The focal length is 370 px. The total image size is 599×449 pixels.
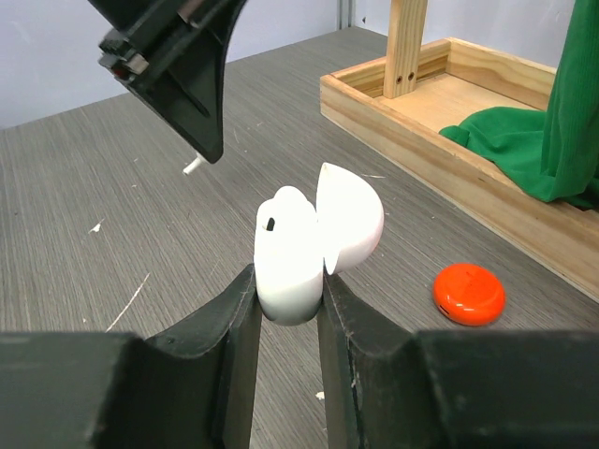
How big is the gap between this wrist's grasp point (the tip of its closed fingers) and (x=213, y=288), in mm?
171

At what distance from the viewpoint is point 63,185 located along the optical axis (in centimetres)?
42.6

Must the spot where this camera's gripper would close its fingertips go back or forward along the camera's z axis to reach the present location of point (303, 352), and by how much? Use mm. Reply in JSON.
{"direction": "forward", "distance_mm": 109}

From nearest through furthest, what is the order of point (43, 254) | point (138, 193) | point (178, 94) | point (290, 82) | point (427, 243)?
1. point (178, 94)
2. point (427, 243)
3. point (43, 254)
4. point (138, 193)
5. point (290, 82)

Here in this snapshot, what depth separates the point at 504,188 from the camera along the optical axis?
29.8 centimetres

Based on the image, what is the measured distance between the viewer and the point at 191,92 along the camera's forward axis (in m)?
0.25

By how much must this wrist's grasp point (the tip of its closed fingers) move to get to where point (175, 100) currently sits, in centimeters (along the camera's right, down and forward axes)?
(-7.7, -10.3, 9.3)

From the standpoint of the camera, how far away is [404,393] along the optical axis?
0.134ft

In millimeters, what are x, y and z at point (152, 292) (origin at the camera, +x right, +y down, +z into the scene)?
(-119, 53, 305)

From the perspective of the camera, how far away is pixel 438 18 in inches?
25.43

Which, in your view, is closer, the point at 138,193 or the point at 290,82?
the point at 138,193

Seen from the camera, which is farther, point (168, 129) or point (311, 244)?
point (168, 129)

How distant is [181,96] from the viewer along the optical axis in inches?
9.61

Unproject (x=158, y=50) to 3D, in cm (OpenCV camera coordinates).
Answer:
(-8.1, -10.7, 21.8)

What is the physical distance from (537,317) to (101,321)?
330 millimetres

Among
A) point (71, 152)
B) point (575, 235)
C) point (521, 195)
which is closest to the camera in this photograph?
point (575, 235)

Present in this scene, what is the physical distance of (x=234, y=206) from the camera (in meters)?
0.38

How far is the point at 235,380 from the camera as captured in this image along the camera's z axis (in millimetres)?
81

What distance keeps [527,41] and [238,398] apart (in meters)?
0.66

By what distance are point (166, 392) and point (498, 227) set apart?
1.103 feet

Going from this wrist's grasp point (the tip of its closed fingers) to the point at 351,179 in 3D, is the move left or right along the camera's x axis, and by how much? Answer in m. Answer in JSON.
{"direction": "right", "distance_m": 0.020}

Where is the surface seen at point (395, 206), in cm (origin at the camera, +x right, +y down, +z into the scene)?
(9.9, -2.2, 36.0)

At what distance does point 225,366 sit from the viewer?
7.1 cm

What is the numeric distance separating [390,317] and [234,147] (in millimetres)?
291

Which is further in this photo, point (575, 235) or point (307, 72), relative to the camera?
point (307, 72)

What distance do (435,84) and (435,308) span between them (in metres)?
0.39

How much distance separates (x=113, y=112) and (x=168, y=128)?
0.12m
